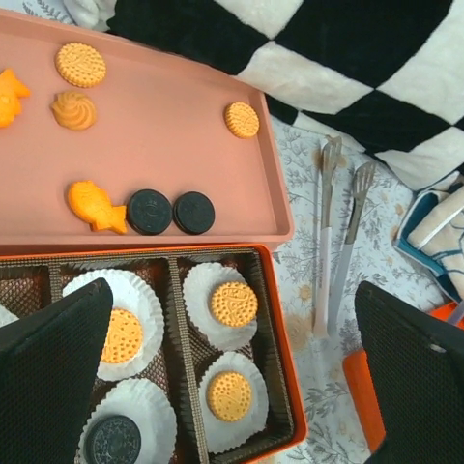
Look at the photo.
Which way in the image, up or down, should the robot move the white pleated paper liner at pixel (x=134, y=297) to put it at the black cookie at pixel (x=149, y=215)?
[A] down
[B] up
[B] up
What is the camera-frame offset (left/right, up/down, forward/back) of the yellow cookie at pixel (x=80, y=63) relative to the pink tray at pixel (x=160, y=145)?
[A] left by 74mm; up by 75mm; back by 38mm
[B] left by 74mm; down by 75mm; back by 38mm
[C] right by 74mm; up by 75mm; back by 38mm
[D] right by 74mm; down by 75mm; back by 38mm
[A] left by 74mm; up by 75mm; back by 38mm
If the gripper stays perfectly still, does the black cookie at pixel (x=149, y=215) have to move to the right to line up with it?
[A] Yes
[B] No
[A] Yes
From the white pleated paper liner at pixel (x=134, y=297), is the gripper toward the left or right edge of the image?
[A] left
[B] right
[B] right
